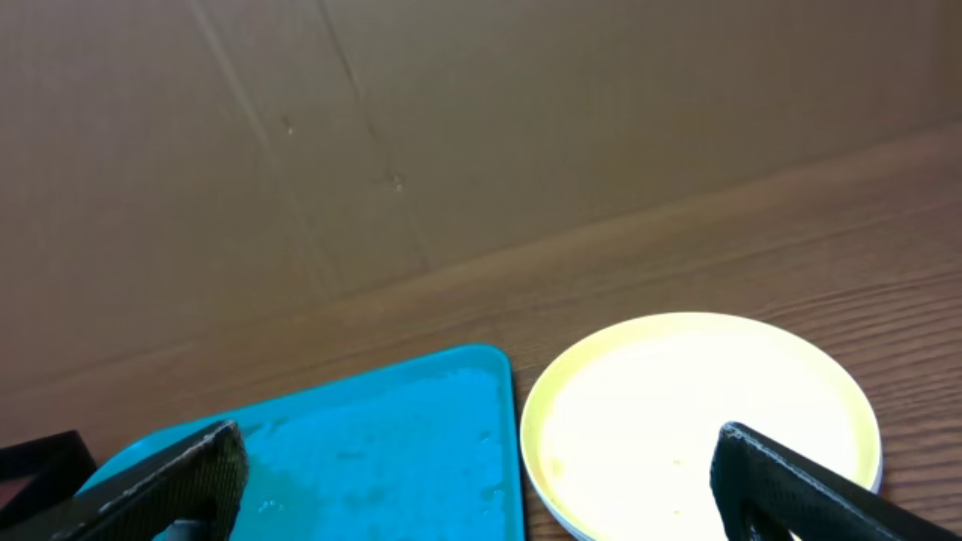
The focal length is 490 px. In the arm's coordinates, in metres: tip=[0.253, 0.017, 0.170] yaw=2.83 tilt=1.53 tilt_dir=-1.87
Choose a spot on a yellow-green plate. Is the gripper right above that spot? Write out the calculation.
Yellow-green plate: pixel (669, 374)
Spot straight below the gripper: below the image
Error right in the image: about 0.078 m
Error up in the image: about 0.193 m
Image right, in the arm's axes = (cos(yaw), sin(yaw)) = (cos(2.83), sin(2.83)) = (-0.952, 0.307)
Image up, in the arm's axes = (-sin(yaw), cos(yaw)) = (-0.307, -0.952)
Move = error right * image right + error up * image up = 0.078 * (-0.952, 0.307) + 0.193 * (-0.307, -0.952) = (-0.134, -0.160) m
Target = tip + move = (0.253, 0.017) + (-0.134, -0.160) = (0.119, -0.143) m
Distance to move = sqrt((-0.134)^2 + (-0.160)^2) = 0.209 m
Lined up (within 0.02 m)? 0.209 >= 0.02, so no
